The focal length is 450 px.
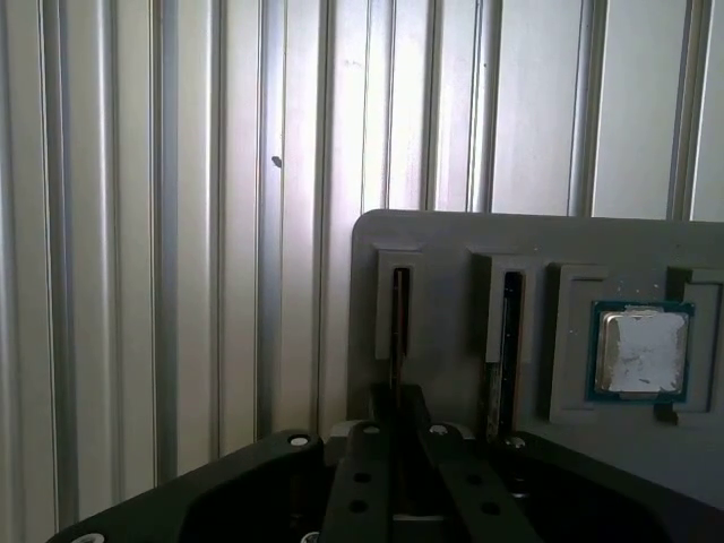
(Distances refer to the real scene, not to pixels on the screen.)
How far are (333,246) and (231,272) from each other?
0.040 metres

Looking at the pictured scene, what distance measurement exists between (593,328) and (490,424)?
0.050 m

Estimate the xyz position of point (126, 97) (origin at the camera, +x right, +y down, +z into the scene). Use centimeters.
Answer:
(-8.8, -6.6, 16.4)

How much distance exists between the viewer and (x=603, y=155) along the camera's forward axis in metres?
0.168

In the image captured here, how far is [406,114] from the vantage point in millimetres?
166

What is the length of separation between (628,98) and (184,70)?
166mm

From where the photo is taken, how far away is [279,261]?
0.170m

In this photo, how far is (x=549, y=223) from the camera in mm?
162

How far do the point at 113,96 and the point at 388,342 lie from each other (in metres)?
0.135

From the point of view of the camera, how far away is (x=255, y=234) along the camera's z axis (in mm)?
169

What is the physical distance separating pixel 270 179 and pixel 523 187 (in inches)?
3.74

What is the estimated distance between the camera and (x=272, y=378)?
0.572ft

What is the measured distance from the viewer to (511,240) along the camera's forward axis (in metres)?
0.161

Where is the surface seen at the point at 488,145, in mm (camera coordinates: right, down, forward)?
(47, -49, 167)

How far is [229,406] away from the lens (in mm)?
175

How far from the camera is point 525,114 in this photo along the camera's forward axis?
0.546 feet

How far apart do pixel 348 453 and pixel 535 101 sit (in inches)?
5.54

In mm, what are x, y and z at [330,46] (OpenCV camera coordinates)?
(-12, -84, 163)
